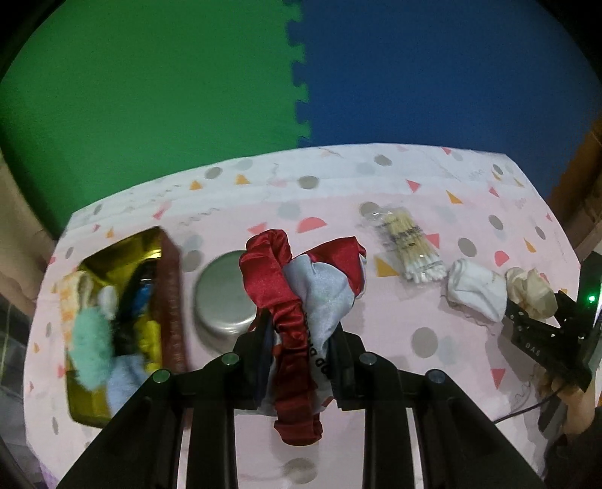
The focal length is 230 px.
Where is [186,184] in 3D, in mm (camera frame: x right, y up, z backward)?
(-199, 126, -364)

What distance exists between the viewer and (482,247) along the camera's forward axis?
253mm

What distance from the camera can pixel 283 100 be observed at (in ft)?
1.06

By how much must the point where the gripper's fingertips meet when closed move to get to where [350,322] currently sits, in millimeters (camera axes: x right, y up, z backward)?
(51, -32, -90)

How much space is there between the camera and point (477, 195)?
1.016 feet

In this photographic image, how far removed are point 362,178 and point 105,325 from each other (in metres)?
0.38

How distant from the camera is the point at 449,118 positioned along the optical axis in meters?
0.34

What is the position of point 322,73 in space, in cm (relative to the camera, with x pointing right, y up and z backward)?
(3.7, 29.1, -28.4)

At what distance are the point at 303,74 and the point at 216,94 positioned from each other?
0.470 ft

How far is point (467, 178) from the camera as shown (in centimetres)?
33.2

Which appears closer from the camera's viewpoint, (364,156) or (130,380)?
(130,380)

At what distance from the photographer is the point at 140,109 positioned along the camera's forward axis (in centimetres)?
27.4

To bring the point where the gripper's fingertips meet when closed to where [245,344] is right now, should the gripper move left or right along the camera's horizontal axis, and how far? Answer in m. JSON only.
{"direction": "left", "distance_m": 0.022}

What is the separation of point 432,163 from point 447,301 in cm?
27.0

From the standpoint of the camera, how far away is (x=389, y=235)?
0.27 meters

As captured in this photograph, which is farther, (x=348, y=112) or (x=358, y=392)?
(x=348, y=112)

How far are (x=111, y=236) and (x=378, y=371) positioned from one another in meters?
0.45

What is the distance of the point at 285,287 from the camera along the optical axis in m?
0.11

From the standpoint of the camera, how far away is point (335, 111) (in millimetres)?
345

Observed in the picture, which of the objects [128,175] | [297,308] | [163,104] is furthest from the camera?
[128,175]

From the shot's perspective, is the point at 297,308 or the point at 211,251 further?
the point at 211,251

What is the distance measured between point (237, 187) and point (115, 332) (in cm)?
26.9

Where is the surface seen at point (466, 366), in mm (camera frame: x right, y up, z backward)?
(176, -116, -177)

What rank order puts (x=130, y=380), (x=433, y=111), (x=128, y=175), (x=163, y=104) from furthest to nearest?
1. (x=128, y=175)
2. (x=433, y=111)
3. (x=163, y=104)
4. (x=130, y=380)

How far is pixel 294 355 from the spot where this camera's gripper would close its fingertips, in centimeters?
3.4

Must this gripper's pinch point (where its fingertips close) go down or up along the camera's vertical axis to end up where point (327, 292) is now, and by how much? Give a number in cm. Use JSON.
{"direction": "up", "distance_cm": 1.8}

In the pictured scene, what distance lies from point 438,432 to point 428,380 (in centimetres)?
2.2
